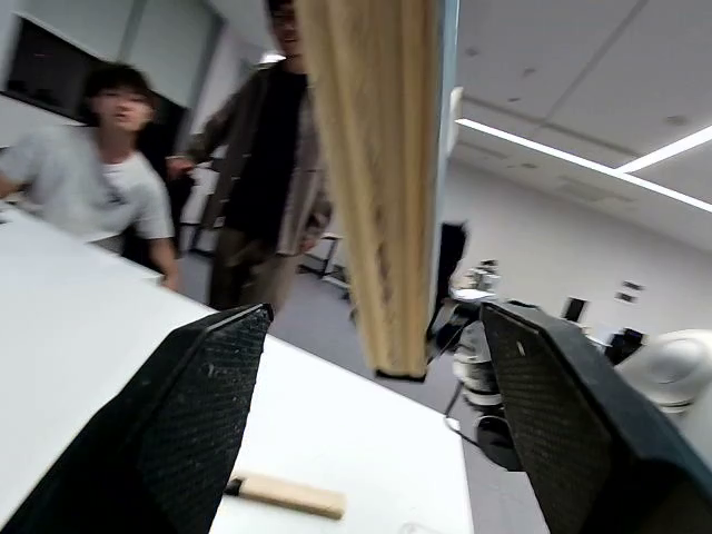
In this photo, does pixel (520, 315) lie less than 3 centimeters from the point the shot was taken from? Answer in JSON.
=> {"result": false}
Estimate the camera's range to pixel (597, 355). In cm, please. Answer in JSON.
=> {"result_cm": 6.3}
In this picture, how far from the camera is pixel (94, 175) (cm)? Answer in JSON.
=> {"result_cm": 101.6}
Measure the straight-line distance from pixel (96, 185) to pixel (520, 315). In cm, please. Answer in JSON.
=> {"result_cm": 131.0}
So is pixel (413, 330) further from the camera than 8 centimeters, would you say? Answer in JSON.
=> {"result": true}
